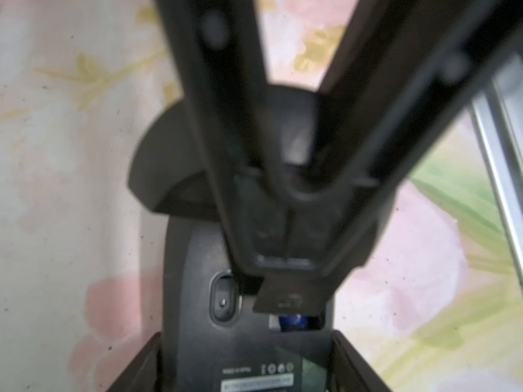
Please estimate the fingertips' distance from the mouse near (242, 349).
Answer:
1.0 inches.
